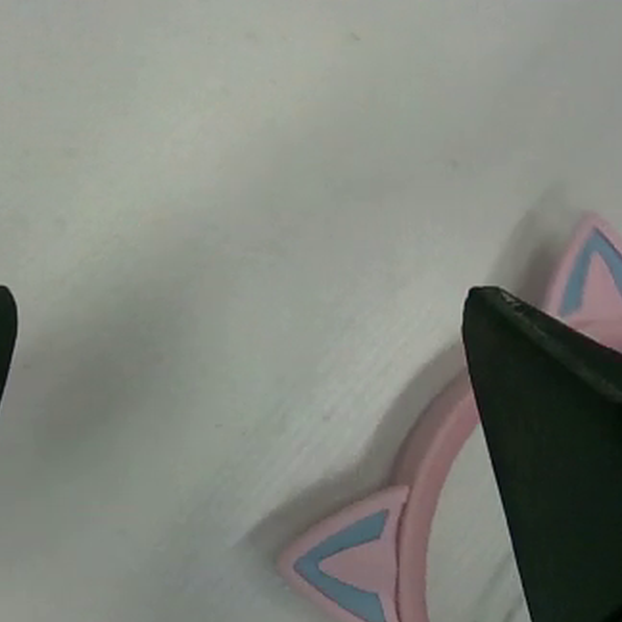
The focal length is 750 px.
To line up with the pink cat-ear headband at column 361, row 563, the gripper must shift right.
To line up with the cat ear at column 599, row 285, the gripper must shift right.
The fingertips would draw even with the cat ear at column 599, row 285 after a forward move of 0.09 meters.
